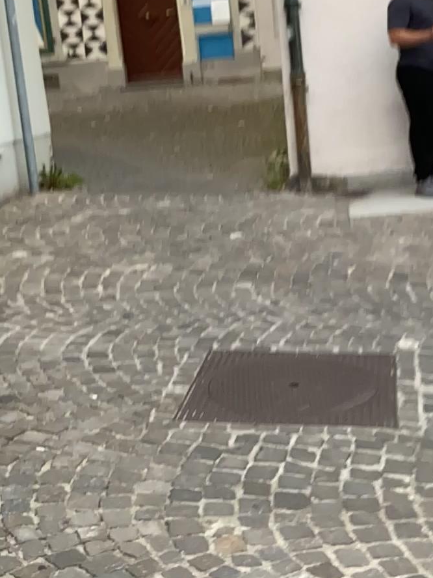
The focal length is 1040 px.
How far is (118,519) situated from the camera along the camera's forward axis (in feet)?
10.2

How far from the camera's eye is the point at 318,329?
15.6ft

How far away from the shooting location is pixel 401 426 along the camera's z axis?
3722 mm

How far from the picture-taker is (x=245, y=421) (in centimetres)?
380

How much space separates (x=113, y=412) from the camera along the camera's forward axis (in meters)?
3.93

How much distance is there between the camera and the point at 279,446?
3.59 m
